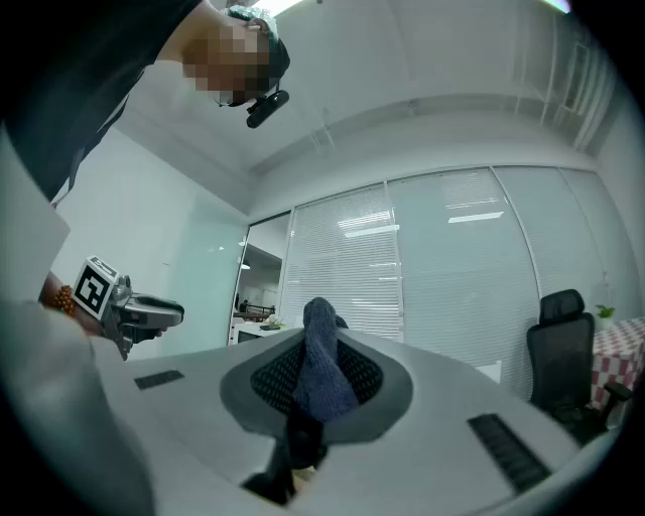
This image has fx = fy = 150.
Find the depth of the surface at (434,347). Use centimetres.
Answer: 74.3
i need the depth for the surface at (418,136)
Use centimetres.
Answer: 133.1
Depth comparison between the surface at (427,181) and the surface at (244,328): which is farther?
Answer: surface at (427,181)
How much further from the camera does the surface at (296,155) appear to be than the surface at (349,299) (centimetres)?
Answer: 116.6
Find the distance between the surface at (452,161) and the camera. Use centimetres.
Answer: 105.5
